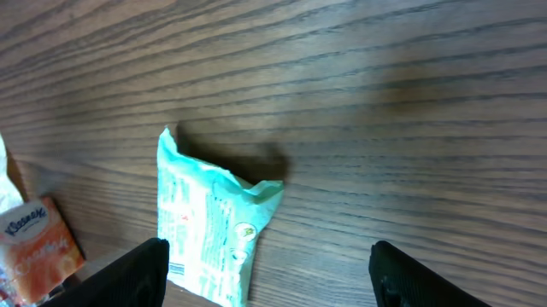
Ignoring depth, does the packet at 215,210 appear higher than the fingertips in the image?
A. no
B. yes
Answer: B.
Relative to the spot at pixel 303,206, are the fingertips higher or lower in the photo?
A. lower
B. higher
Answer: A.
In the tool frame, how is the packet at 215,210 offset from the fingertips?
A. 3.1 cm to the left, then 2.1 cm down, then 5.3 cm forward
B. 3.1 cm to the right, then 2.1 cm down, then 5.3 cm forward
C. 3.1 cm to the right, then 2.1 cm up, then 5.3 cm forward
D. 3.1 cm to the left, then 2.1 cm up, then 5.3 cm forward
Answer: A.
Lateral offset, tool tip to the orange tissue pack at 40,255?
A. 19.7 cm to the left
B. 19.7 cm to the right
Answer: A.
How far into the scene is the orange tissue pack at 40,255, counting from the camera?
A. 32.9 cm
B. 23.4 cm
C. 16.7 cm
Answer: B.
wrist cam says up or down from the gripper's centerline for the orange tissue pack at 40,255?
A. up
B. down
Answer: B.
